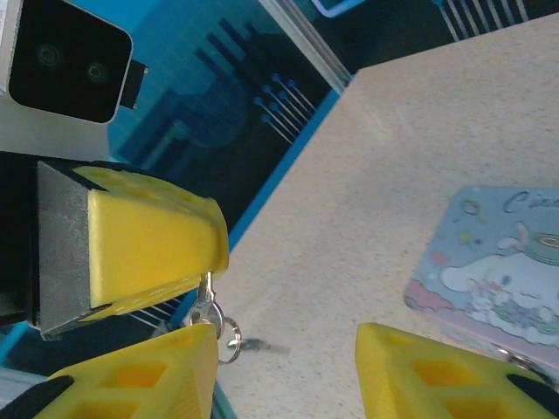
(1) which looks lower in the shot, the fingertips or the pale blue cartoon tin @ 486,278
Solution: the fingertips
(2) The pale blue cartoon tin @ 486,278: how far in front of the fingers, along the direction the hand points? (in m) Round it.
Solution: 0.14
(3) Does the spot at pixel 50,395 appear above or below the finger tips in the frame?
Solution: below
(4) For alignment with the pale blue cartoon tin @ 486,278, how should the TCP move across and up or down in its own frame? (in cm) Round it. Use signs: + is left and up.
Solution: [-15, -9]
